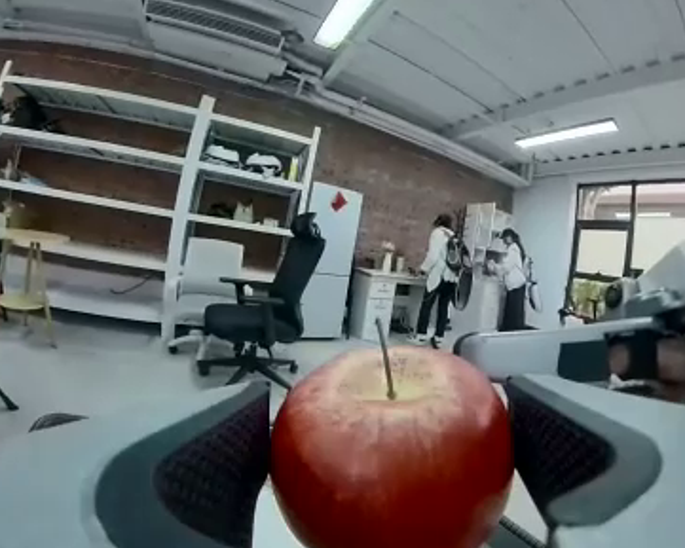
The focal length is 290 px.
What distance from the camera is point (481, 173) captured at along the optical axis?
161.87 inches

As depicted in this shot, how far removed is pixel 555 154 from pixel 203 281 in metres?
4.855

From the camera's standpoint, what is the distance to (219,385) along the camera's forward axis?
5.781 ft

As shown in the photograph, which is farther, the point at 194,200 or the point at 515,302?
the point at 515,302

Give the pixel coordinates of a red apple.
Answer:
[391, 459]

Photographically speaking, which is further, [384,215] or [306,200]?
[384,215]

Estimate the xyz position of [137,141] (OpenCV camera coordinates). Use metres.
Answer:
(-2.057, -1.227, 2.407)

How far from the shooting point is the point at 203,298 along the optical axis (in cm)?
219.6

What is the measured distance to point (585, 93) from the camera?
1.743m

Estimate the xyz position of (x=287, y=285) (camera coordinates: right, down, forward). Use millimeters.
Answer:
(-344, 73, 1807)

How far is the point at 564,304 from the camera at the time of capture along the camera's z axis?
3.726m

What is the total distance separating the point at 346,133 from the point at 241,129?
52.77 inches

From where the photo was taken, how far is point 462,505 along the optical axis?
0.078m

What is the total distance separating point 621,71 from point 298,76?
3043mm

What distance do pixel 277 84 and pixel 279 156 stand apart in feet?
2.583

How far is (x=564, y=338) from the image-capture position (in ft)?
0.339

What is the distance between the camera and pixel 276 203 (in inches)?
116.92

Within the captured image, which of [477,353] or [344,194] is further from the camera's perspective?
[344,194]
